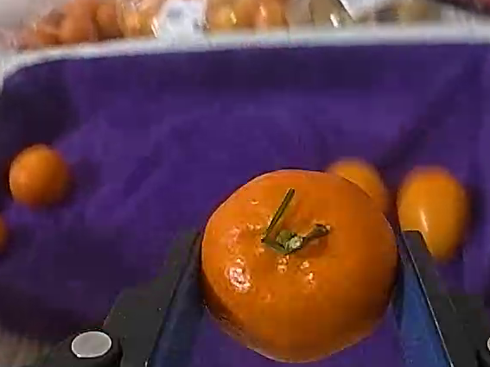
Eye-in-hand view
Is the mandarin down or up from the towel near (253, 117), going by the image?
Down
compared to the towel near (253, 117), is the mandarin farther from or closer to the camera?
Closer
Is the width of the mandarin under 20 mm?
No
